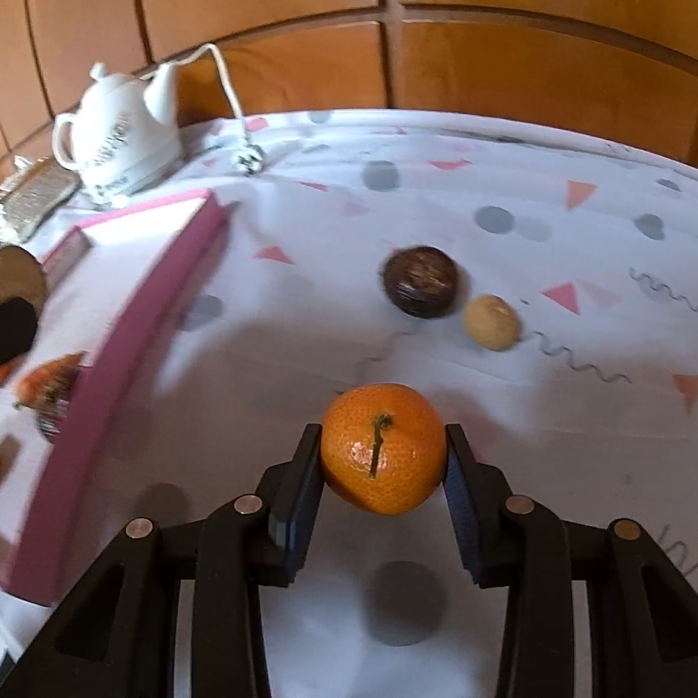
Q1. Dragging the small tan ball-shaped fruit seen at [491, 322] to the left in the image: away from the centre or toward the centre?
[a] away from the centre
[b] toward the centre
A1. [b] toward the centre

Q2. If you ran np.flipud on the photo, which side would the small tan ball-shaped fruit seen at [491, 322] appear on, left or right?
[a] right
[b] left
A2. [a] right

